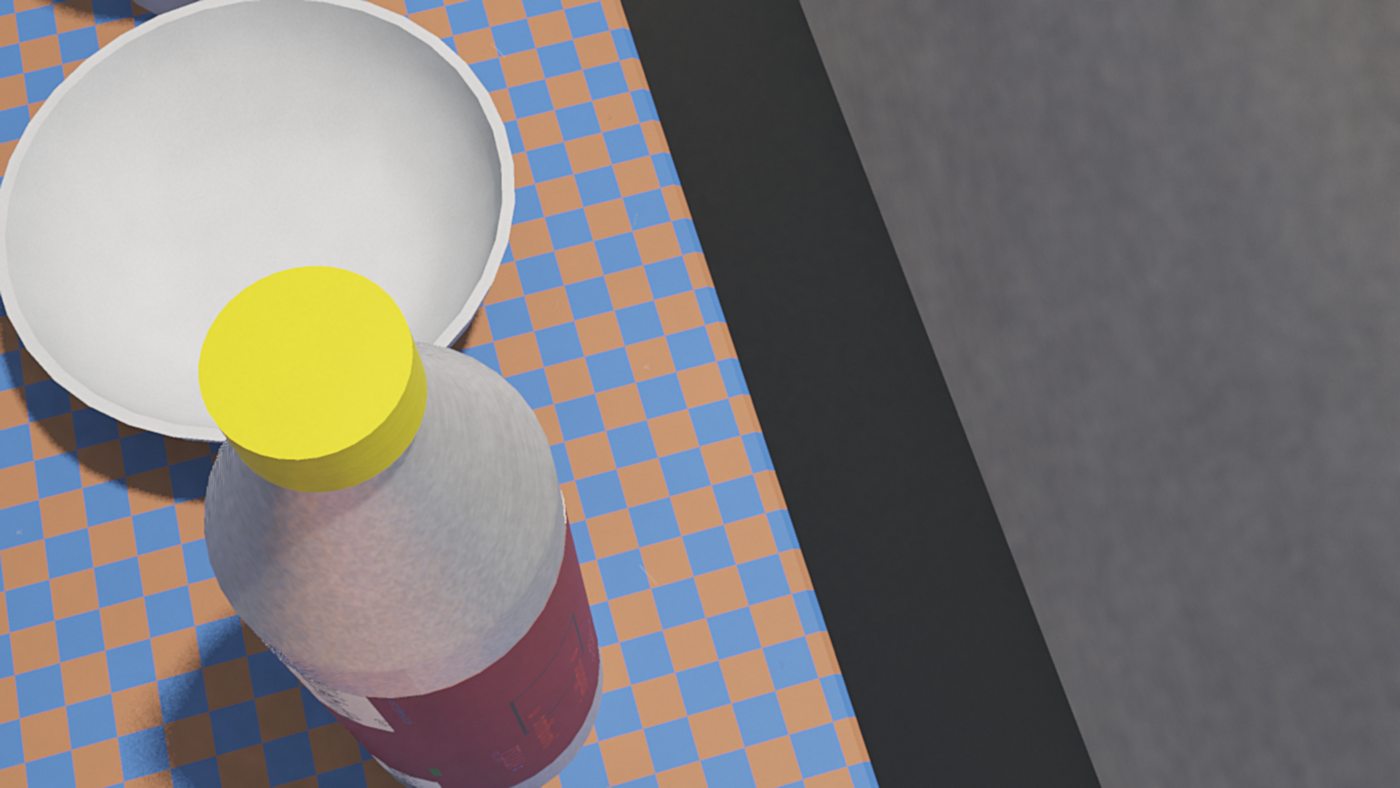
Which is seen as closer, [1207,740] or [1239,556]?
[1239,556]

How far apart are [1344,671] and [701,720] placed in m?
0.34

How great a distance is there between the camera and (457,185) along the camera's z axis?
435 mm

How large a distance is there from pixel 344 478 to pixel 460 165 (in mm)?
217

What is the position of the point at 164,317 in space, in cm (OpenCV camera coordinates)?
(-14.3, -2.0, 43.2)

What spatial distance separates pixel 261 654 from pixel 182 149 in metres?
0.14

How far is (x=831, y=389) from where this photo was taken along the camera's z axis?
1.09 m

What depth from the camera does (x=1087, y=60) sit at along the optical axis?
71.0 cm

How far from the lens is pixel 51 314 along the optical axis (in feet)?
1.33

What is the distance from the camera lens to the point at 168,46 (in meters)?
0.43

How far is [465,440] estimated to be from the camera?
0.835 ft

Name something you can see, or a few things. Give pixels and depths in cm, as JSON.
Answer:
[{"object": "bowl", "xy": [244, 190], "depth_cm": 44.8}]

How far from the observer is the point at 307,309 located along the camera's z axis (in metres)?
0.23

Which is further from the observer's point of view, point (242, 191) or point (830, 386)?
point (830, 386)

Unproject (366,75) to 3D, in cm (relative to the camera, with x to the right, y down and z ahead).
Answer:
(-9.1, -8.7, 44.3)

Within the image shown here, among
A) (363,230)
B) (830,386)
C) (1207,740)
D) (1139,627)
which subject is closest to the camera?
(363,230)

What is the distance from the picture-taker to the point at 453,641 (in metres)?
0.27

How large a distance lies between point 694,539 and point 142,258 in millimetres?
168
